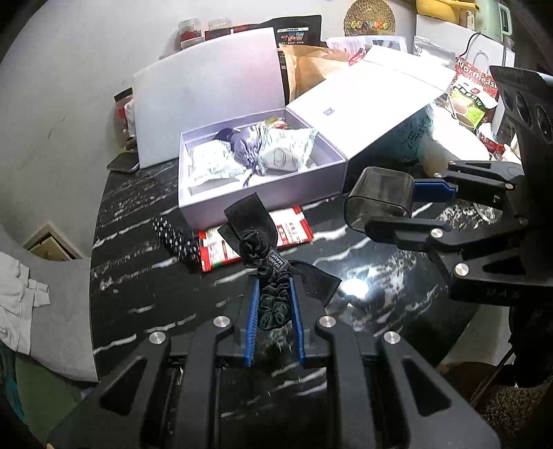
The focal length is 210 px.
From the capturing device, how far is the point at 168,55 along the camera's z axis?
33.4 cm

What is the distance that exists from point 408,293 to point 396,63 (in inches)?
16.59

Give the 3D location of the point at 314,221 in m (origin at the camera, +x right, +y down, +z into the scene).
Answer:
(0.054, -0.001, 0.278)

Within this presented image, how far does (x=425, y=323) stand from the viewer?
174 millimetres

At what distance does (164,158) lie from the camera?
406 millimetres

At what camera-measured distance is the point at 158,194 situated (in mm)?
341

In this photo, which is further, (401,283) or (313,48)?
(313,48)

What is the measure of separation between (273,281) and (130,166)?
476 millimetres

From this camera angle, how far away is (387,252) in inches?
9.39

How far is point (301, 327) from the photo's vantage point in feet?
0.255

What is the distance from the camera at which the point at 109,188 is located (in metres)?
0.379

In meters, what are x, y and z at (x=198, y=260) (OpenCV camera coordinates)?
(-0.088, 0.044, 0.234)

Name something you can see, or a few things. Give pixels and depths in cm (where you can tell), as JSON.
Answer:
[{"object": "black dotted hair band", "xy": [176, 238]}, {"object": "black marble table", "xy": [145, 283], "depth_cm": 23.1}, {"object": "open lavender gift box", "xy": [259, 173], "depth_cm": 34.0}, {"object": "bow", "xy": [266, 256], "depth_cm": 12.1}]

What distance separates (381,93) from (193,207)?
1.126ft

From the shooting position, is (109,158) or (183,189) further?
(109,158)

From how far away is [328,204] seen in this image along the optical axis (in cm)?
29.7

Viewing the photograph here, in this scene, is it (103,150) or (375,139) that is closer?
(375,139)

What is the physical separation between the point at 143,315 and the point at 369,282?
269 mm
